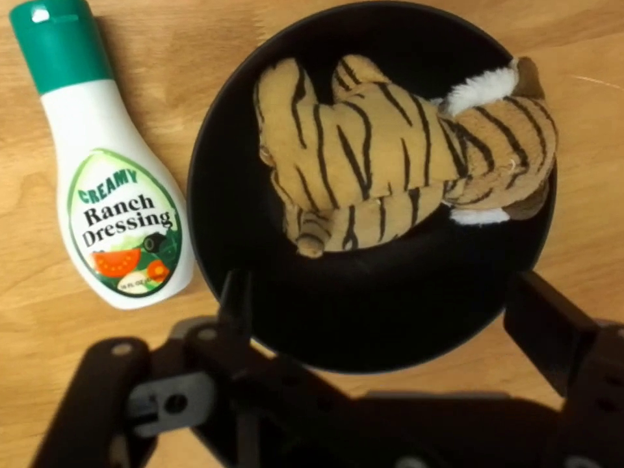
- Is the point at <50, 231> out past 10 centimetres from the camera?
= yes
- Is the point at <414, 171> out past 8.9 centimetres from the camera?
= yes
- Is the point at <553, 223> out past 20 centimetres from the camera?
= yes
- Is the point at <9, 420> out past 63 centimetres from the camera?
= no
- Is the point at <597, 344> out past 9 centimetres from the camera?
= yes
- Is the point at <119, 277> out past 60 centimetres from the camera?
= no
